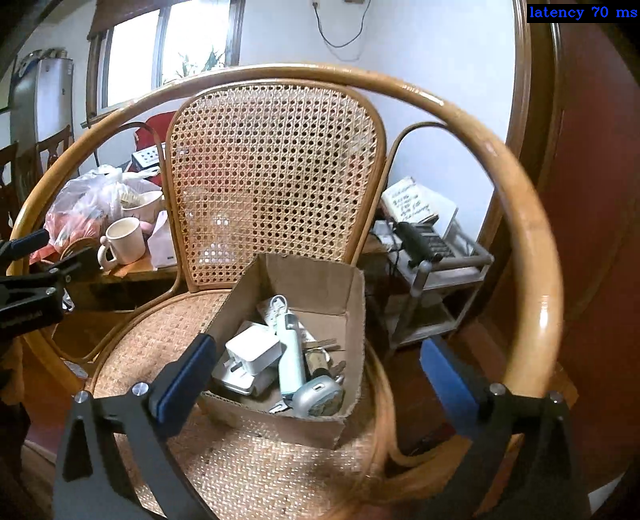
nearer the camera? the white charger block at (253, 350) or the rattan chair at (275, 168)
the white charger block
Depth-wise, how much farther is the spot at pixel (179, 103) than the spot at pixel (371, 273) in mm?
around 435 millimetres
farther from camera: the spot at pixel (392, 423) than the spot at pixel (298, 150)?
no
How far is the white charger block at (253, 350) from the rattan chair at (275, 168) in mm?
around 274 millimetres
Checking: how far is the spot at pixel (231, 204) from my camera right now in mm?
around 388 millimetres
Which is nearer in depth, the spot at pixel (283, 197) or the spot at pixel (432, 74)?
the spot at pixel (283, 197)
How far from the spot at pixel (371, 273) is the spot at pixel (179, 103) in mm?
around 1959 millimetres
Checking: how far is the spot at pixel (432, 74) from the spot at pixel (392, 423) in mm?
around 1353 millimetres
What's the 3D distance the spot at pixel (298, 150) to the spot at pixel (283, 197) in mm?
around 79 millimetres
